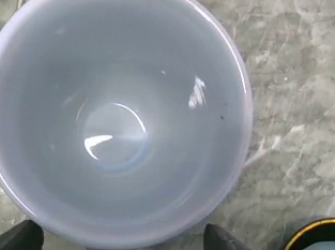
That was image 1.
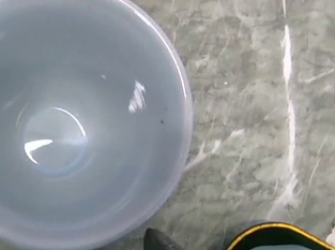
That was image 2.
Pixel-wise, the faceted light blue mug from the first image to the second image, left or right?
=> left
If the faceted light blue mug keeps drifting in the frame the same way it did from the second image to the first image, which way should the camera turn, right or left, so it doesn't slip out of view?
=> right
